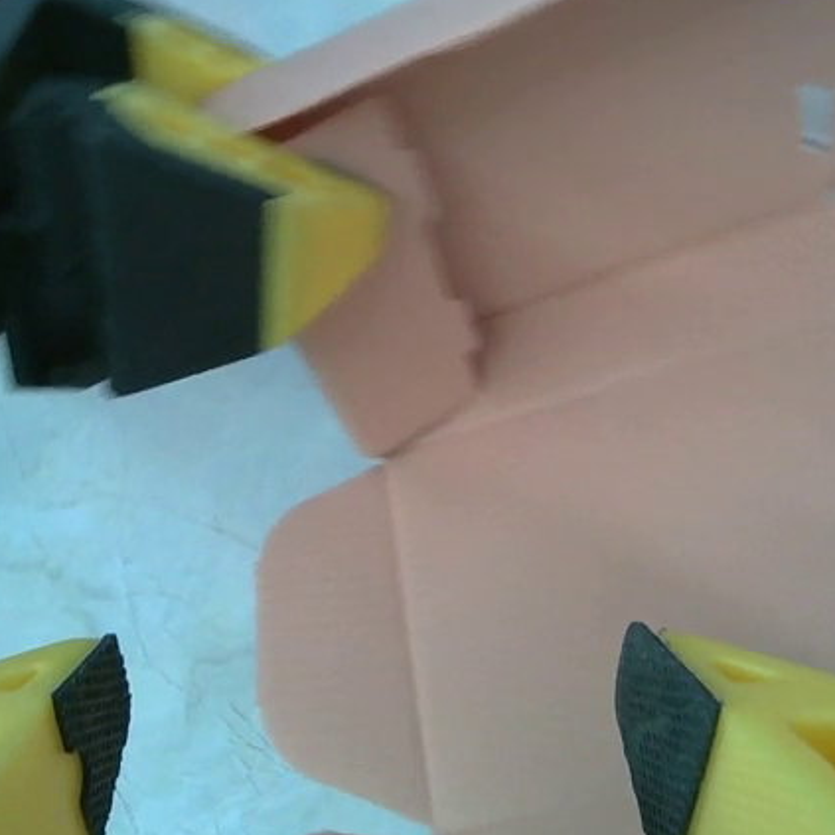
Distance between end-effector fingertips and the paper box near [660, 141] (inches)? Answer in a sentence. The gap from the gripper tips to the paper box near [660, 141] is around 6.8 inches.
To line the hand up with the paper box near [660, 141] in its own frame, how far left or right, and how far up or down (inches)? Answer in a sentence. In gripper coordinates, pointing the fingers straight at the paper box near [660, 141] calls for a shift of 3.1 inches right and 1.6 inches up.
